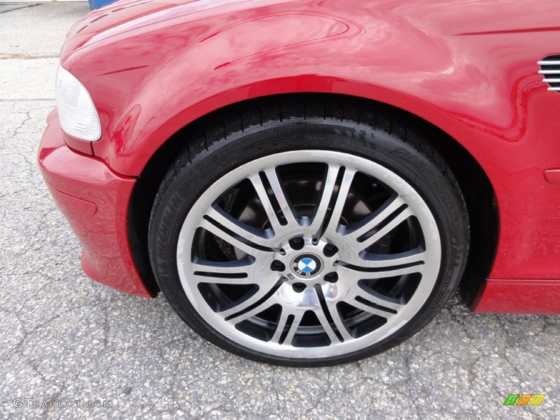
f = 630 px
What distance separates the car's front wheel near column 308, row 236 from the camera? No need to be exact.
1.3 meters
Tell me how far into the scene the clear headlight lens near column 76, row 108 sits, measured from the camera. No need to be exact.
1.3 meters
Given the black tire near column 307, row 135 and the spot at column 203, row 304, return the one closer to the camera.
the black tire near column 307, row 135
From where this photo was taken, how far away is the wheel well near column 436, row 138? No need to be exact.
1.3 meters
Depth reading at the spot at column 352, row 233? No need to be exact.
1.3 meters
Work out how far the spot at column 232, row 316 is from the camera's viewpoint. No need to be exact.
1.4 meters
